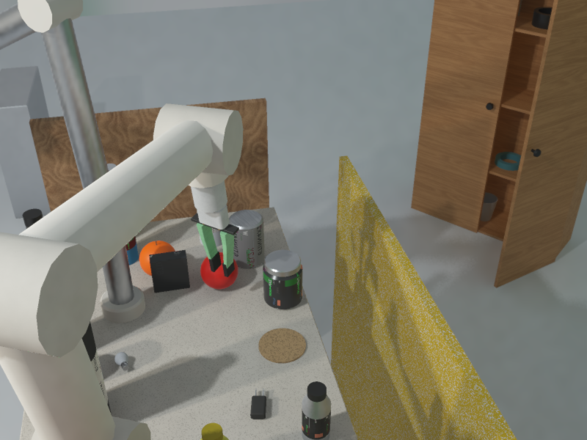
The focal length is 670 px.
[request] Can you tell me which is farther away, the point at (179, 259) or the charger at (258, 406)? Tell me briefly.
[reply] I think the point at (179, 259).
[request] Determine whether the coaster at (282, 345) is positioned at a distance of less than 0.7 m from the camera.
[reply] no
[request] From the camera's point of view, which is nearer: the bottle at (316, 413) or the jar at (282, 279)? Tell me briefly.
[reply] Looks like the bottle.
[request] what is distance of the point at (531, 273) to the camera
Tell me briefly.
[reply] About 2.57 m from the camera.
[request] Of the point at (411, 239) and the point at (188, 119), is the latter farther from the camera?
[reply] no
[request] Identify whichever of the point at (161, 285) and the point at (107, 214) lies farther from the camera. Tell me briefly.
[reply] I think the point at (161, 285).
[request] how far away is the point at (371, 11) from the camera in this shot
Tell me briefly.
[reply] Estimated at 5.36 m.
[request] Between the point at (531, 273) and the bottle at (316, 413), how far is it? Tell me briefly.
[reply] approx 1.77 m
